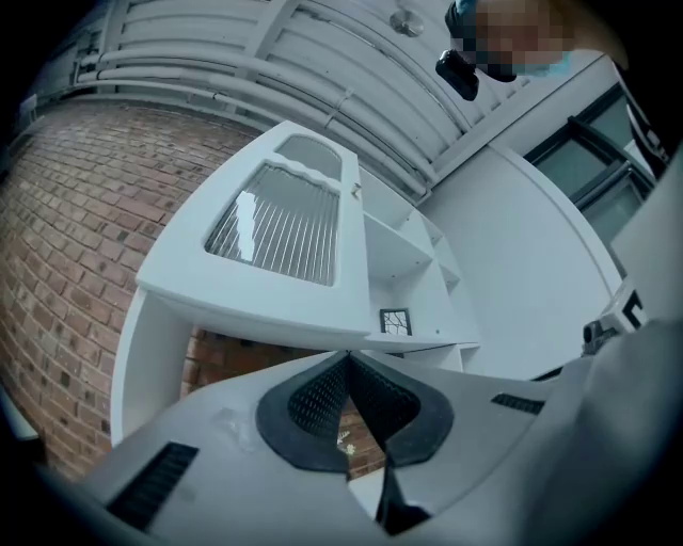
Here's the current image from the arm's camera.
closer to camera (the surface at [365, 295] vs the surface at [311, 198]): The surface at [365, 295].
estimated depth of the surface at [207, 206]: 16.8 cm.
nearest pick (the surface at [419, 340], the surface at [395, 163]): The surface at [419, 340].
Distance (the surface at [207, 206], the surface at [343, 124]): 117.5 cm.
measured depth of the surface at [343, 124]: 86.8 cm.
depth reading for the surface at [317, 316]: 19.5 cm.
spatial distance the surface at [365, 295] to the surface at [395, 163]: 125.5 cm.
